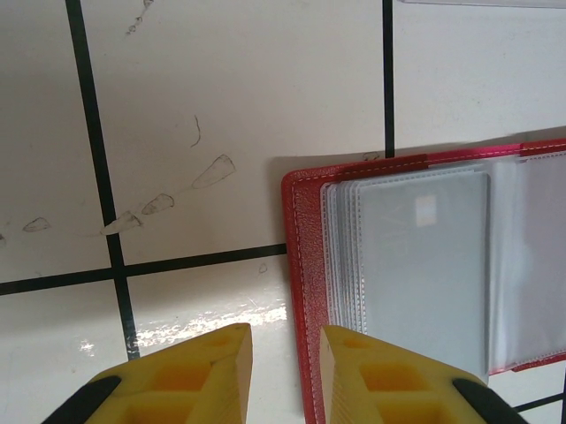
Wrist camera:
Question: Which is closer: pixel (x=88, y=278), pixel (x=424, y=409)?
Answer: Pixel (x=424, y=409).

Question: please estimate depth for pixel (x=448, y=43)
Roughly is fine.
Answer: Approx. 0.13 m.

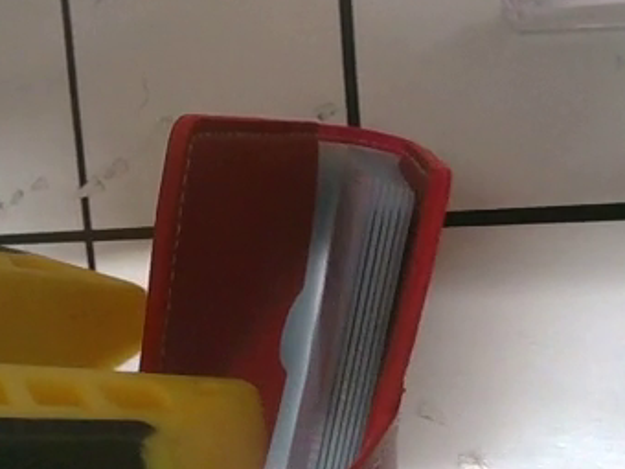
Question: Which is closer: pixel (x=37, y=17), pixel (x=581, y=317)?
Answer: Pixel (x=581, y=317).

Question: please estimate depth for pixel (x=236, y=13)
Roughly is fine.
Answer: Approx. 0.21 m.

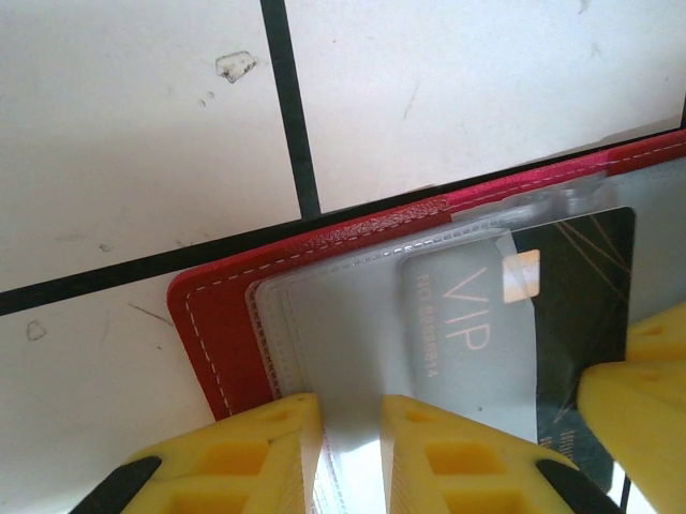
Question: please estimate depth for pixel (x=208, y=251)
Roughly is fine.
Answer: Approx. 0.08 m.

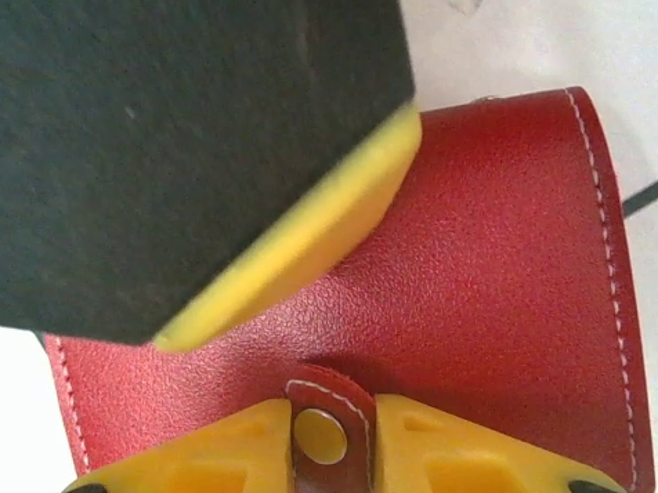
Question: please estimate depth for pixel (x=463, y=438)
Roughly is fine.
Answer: Approx. 0.07 m.

